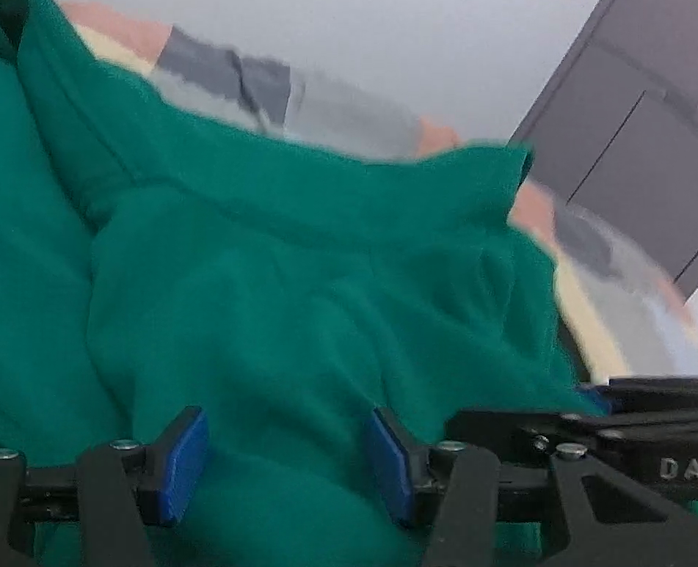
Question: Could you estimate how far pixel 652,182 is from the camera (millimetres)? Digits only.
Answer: 1341

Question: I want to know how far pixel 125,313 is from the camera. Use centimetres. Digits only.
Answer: 21.2

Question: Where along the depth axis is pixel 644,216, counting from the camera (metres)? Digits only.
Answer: 1.351

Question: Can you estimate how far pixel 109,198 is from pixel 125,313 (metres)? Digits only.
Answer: 0.070

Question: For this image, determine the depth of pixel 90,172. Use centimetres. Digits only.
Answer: 24.8

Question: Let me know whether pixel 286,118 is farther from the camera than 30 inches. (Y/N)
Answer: N

